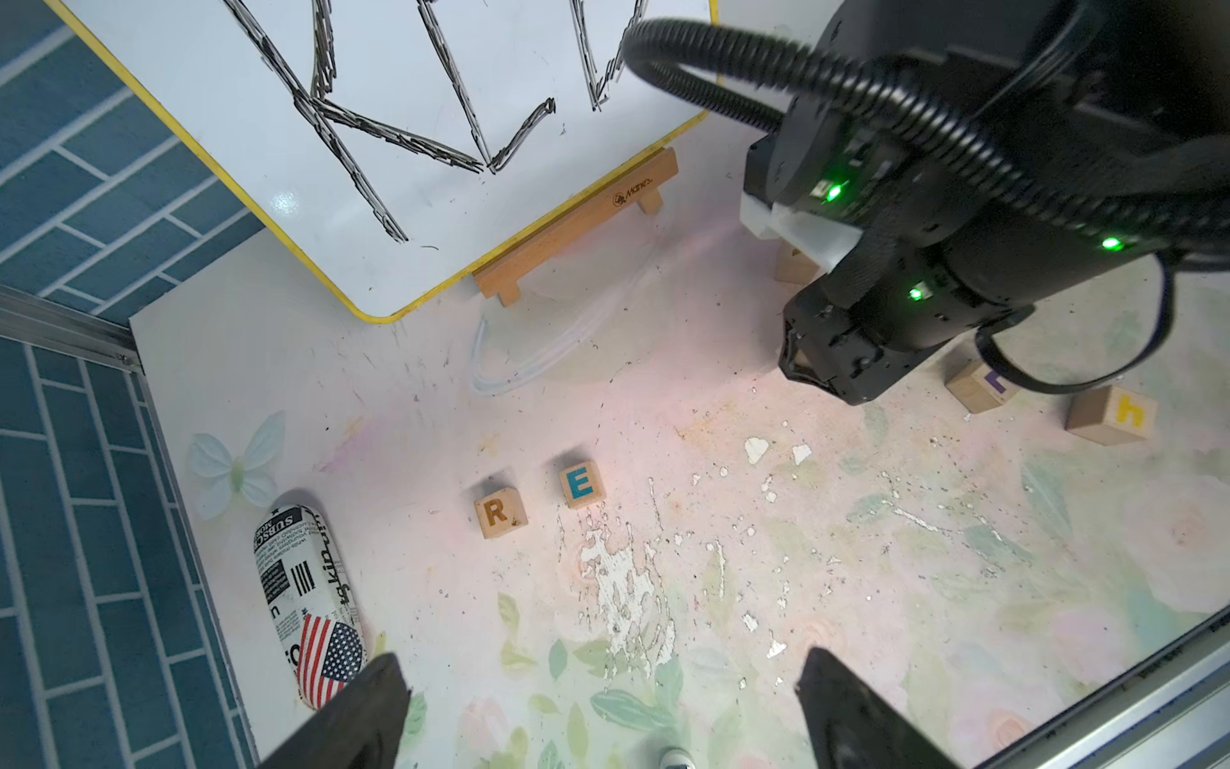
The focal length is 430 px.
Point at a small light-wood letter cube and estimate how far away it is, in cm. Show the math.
Location: (501, 511)
Edge pixels: (478, 520), (523, 504)
Span in the image = sqrt((523 - 478)^2 + (520 - 504)^2) = 48 px
Physical span ≈ 3.6 cm
Depth = focal length * physical span / span in the image = 430 * 3.6 / 48 = 32.2 cm
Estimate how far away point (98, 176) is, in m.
0.38
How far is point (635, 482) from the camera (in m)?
0.36
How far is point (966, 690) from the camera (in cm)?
30.4
